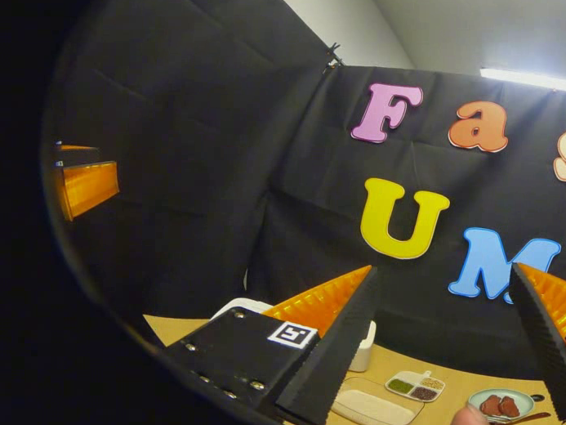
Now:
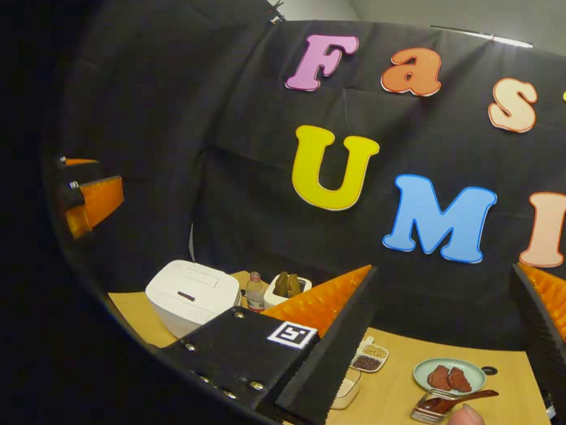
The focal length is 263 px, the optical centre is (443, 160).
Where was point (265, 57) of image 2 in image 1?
[326, 103]
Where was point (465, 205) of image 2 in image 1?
[530, 255]
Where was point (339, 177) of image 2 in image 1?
[409, 229]
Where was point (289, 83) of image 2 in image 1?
[355, 133]
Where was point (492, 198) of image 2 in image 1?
[556, 248]
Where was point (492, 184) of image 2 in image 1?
[557, 235]
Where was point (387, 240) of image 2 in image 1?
[453, 287]
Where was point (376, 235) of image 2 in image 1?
[443, 282]
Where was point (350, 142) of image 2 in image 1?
[421, 197]
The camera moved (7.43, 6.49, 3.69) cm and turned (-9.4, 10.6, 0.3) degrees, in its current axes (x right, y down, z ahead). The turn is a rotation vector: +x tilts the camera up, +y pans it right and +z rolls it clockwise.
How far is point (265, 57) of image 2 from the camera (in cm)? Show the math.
Match in image 1: (326, 103)
Lens distortion: too large to triangulate
Depth by eye ≈ 91.6 cm
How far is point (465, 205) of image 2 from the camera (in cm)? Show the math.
Match in image 1: (530, 255)
Lens distortion: too large to triangulate
Depth by eye ≈ 92.5 cm
